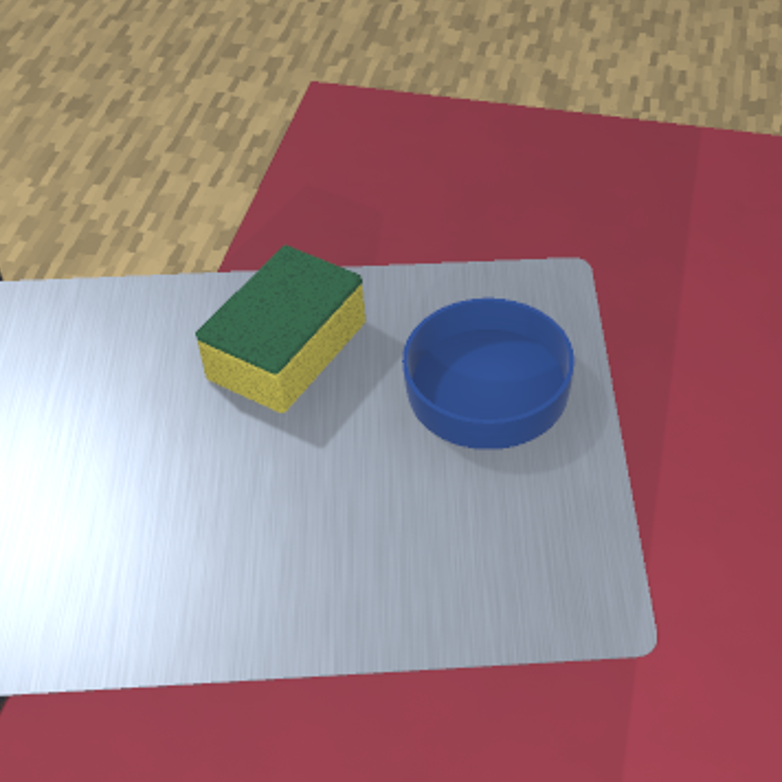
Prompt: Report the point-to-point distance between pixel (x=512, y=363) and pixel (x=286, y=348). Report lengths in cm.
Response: 13.2 cm

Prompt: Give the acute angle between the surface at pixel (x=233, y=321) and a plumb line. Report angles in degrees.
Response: 90 degrees

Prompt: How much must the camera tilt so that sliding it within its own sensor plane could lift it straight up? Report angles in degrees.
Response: 48 degrees

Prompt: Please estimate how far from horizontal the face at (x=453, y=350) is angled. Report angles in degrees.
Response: 1 degree

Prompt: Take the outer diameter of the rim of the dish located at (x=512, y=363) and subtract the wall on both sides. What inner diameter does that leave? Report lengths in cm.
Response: 9.0 cm

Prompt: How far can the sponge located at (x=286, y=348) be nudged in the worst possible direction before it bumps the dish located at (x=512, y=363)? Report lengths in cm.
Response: 4.0 cm

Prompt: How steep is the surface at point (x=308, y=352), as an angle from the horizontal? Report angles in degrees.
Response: 88 degrees

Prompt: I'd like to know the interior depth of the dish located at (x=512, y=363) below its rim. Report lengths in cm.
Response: 2.2 cm

